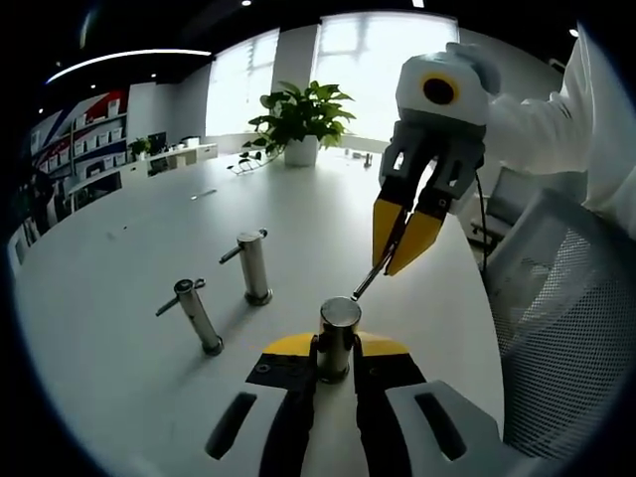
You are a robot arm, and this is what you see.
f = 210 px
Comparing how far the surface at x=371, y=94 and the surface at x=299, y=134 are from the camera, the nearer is the surface at x=299, y=134.
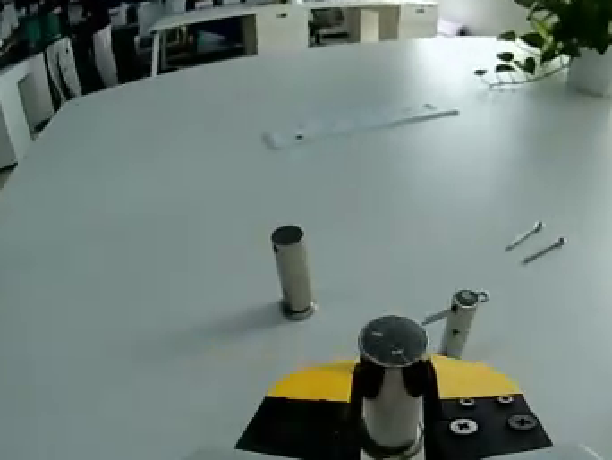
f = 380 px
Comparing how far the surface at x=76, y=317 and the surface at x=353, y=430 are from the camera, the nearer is the surface at x=353, y=430.
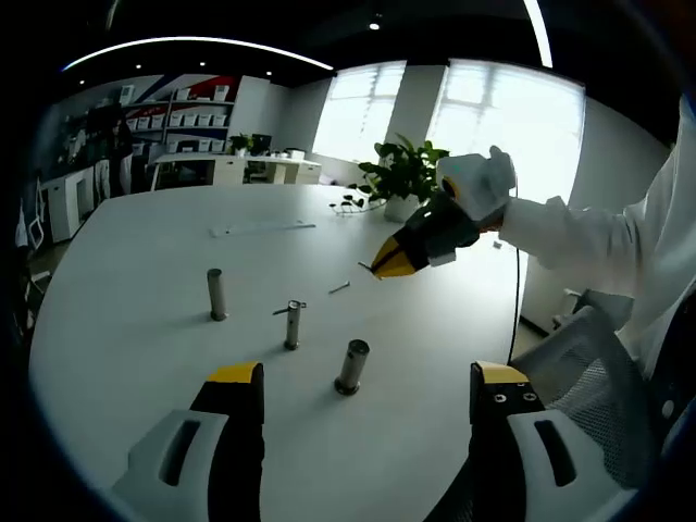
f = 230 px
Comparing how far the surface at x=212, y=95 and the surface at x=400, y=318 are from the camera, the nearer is the surface at x=400, y=318.
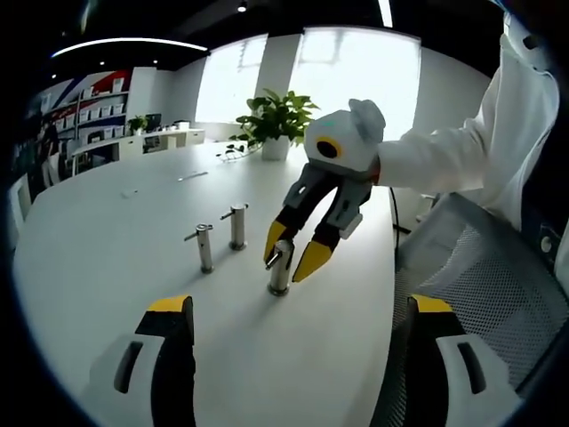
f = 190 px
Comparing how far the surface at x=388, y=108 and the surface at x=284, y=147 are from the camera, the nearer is the surface at x=284, y=147.
